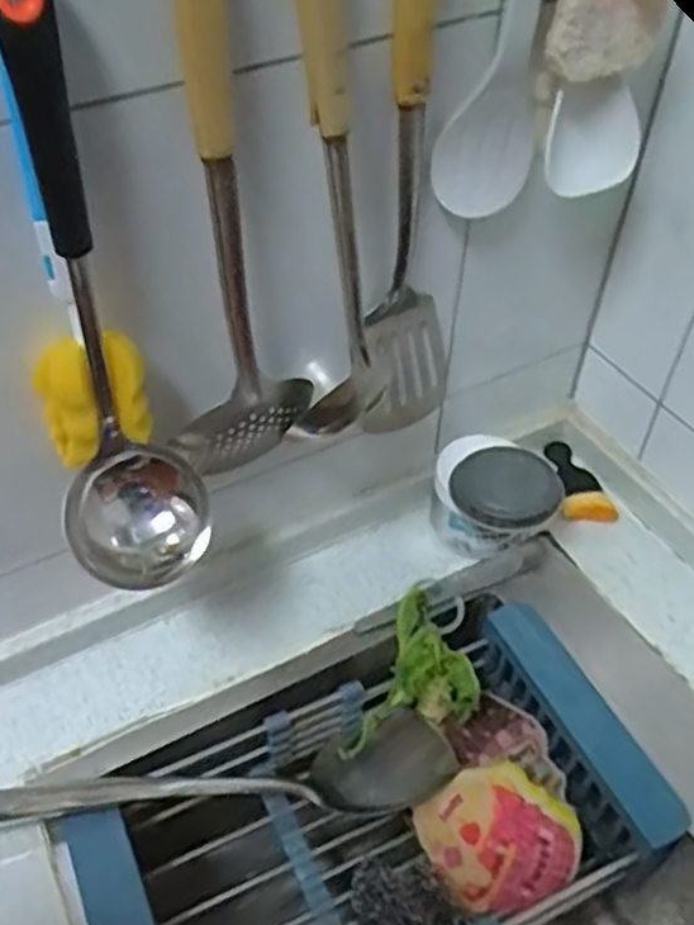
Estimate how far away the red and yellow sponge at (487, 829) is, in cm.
59.9
